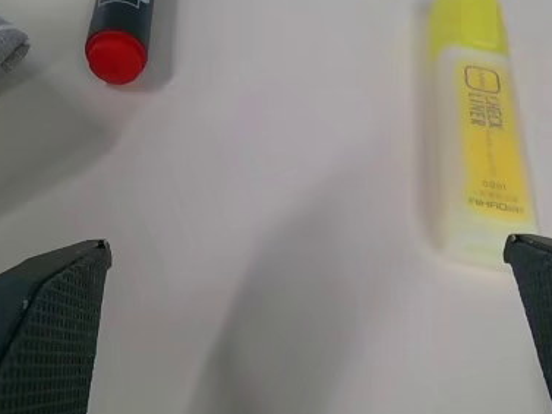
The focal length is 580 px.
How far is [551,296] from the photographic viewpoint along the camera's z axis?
0.089 metres

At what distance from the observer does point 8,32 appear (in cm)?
15.6

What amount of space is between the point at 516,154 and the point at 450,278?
0.048m

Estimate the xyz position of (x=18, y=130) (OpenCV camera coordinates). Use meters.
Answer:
(-0.075, -0.022, 0.166)

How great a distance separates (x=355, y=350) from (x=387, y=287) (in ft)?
0.069

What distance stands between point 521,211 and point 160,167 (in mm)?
105

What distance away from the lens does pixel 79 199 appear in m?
0.155

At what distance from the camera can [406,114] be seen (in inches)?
7.70

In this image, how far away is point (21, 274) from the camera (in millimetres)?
76

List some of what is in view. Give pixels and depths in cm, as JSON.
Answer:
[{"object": "highlighter", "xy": [478, 120], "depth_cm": 18.4}]

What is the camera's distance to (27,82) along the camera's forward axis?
0.584 feet

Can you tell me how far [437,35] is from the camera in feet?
0.691

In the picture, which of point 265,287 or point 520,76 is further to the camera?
point 520,76

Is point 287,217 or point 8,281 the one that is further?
point 287,217

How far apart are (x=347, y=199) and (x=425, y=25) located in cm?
9.8

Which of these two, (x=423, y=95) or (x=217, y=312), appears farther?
(x=423, y=95)

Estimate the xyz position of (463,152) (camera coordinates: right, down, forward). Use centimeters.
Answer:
(5.7, -1.6, 17.7)

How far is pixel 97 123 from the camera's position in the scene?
17.3cm
